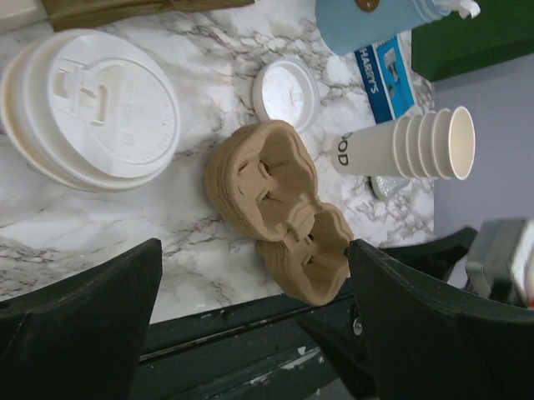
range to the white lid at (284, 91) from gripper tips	11.9 inches
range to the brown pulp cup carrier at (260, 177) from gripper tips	8.4 inches
